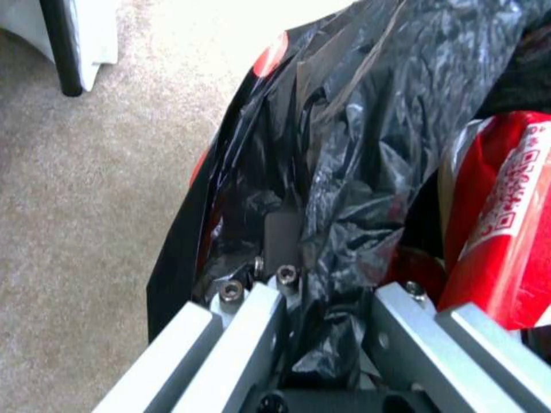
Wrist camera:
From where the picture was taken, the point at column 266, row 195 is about 127 millimeters away.
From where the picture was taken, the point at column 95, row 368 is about 317 millimeters away.
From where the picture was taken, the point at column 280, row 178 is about 124 millimeters away.
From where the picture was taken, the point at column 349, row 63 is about 106 millimeters away.
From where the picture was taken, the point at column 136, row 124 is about 444 millimeters away.
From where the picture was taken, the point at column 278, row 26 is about 691 millimeters away.
